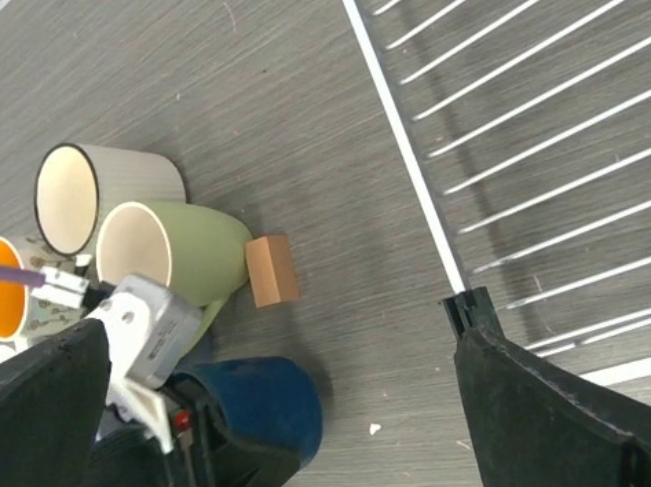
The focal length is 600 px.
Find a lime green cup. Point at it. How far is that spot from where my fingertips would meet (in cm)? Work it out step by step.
Where the fingertips would meet: pixel (280, 336), depth ≈ 14.9 cm
Lime green cup: pixel (186, 251), depth ≈ 40.1 cm
Ahead = object depth - fingertip depth = 40.1 - 14.9 = 25.2 cm
Right of the fingertips ≈ -6.8 cm
Down from the fingertips ≈ -2.7 cm
Total distance = √(ahead² + right² + down²) = √(25.2² + (-6.8)² + (-2.7)²) = 26.2 cm
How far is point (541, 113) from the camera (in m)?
0.343
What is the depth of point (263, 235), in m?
0.471
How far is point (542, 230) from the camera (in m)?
0.347
